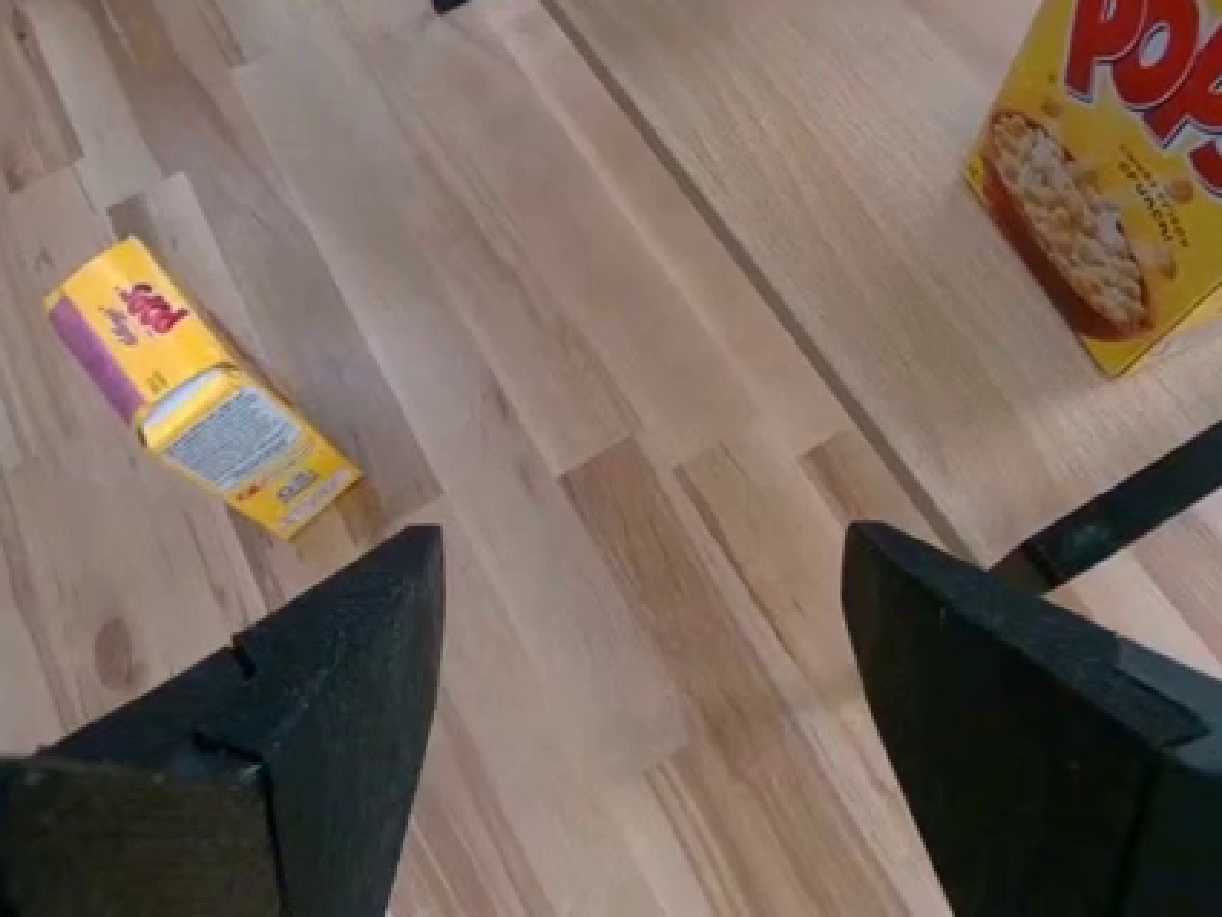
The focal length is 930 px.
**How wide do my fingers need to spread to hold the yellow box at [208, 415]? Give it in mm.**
38 mm

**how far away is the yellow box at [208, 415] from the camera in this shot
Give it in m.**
0.299 m

